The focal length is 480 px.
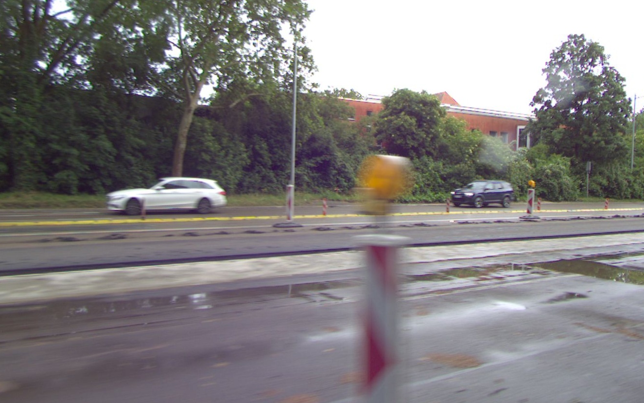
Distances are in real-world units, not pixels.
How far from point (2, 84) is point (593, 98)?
153 feet

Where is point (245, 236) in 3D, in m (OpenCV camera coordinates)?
(-1.76, 0.78, 10.95)

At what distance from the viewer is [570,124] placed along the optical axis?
47880 millimetres

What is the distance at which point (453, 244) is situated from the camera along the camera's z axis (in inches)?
462

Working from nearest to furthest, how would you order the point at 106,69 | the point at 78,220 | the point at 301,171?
the point at 78,220, the point at 106,69, the point at 301,171

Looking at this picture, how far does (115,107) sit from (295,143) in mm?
10491

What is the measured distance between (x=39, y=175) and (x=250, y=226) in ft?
43.6

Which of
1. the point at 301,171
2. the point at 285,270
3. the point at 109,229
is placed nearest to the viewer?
the point at 285,270

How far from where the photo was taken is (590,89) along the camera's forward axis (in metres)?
42.0

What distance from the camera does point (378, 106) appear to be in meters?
37.8

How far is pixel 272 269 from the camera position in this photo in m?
8.00

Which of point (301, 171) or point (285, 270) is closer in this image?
point (285, 270)

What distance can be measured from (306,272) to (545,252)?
611 cm

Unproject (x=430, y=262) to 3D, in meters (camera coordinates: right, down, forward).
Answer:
(2.03, 1.10, 9.07)

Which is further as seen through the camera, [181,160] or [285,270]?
[181,160]

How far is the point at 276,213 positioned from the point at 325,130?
1248 cm

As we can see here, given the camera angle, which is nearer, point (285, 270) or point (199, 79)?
point (285, 270)

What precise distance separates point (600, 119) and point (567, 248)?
3688 cm

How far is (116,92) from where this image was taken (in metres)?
23.6

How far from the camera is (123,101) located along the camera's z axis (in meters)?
23.6

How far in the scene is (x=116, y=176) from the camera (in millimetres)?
23292

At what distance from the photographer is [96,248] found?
8.79 metres

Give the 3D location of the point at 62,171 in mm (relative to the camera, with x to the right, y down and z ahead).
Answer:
(-11413, -1293, 20774)
